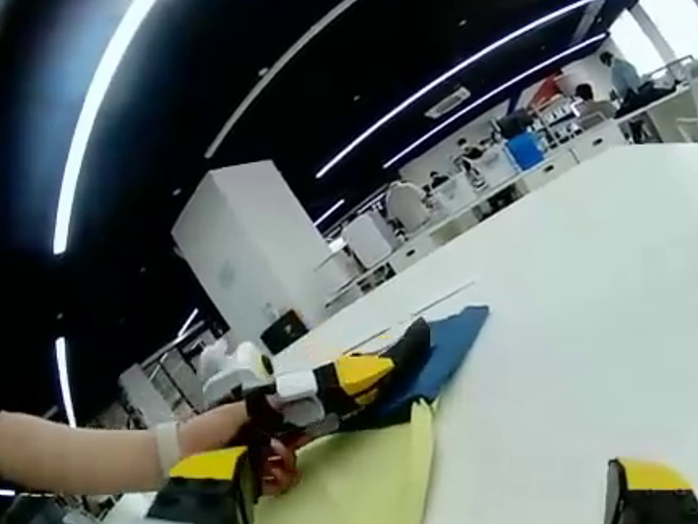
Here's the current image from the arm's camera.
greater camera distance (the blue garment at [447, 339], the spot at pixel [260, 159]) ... The spot at pixel [260, 159]
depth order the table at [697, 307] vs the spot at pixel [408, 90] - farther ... The spot at pixel [408, 90]
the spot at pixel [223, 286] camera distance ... 3268 millimetres
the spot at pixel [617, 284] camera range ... 191 millimetres
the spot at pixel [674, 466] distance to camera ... 60 millimetres
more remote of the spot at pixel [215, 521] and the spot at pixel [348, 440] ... The spot at pixel [348, 440]
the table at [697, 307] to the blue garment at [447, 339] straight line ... 233 millimetres
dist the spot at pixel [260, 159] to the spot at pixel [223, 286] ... 1484 millimetres
